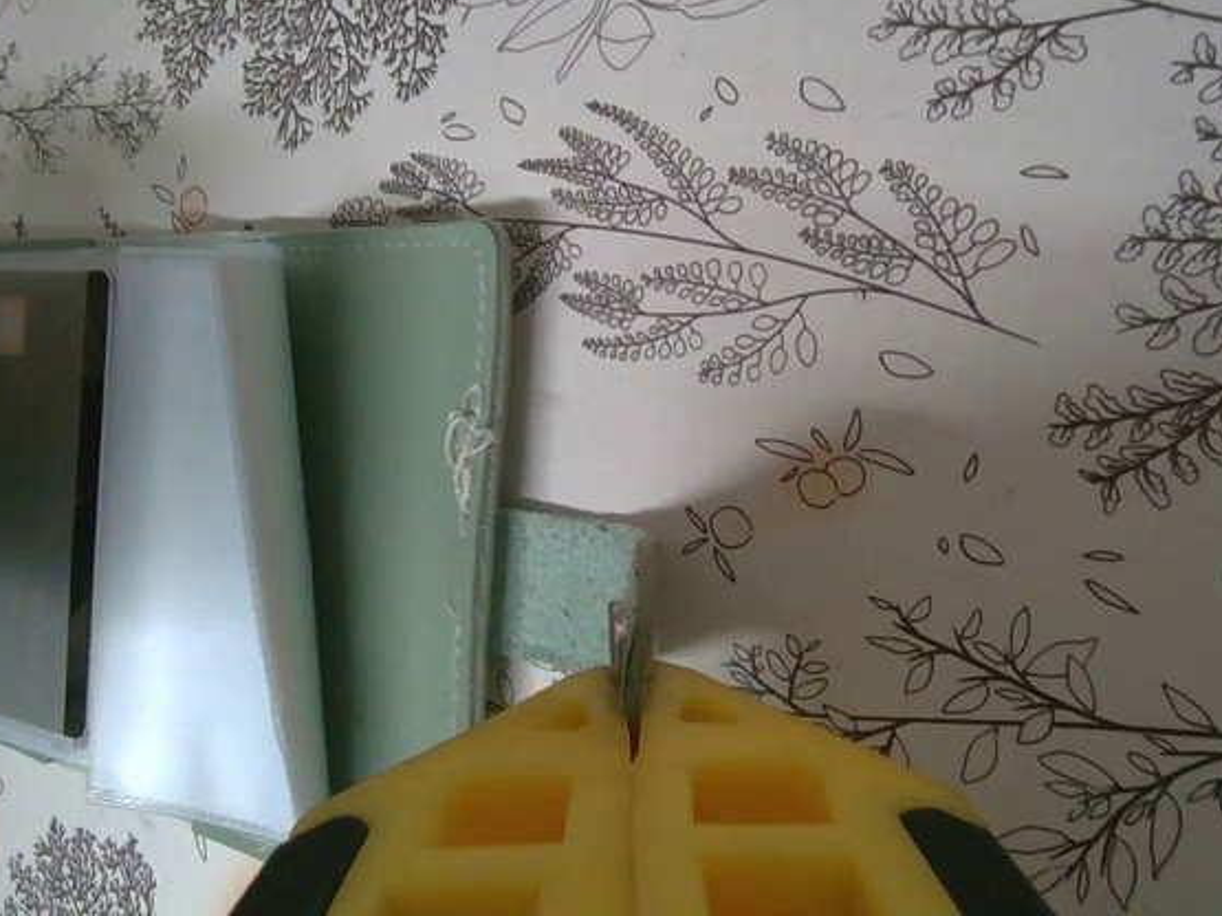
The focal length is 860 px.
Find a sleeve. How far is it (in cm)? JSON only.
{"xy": [9, 498], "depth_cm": 15.6}
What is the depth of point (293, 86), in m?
0.15
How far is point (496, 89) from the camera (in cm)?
13.4
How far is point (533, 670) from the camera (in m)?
0.12
